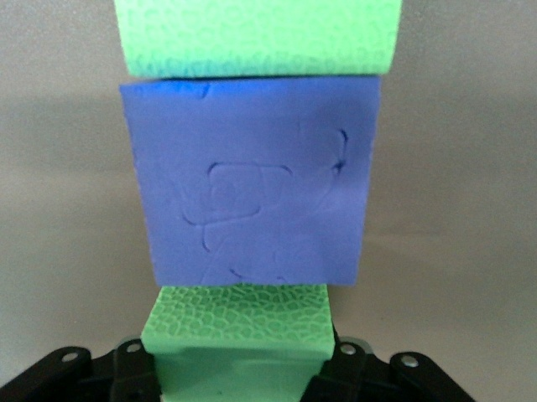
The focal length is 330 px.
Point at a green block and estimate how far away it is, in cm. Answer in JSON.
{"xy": [172, 38], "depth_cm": 6.5}
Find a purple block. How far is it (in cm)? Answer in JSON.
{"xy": [252, 167], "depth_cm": 7.4}
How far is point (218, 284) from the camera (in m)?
0.091
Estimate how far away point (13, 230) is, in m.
0.164
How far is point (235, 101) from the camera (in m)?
0.067
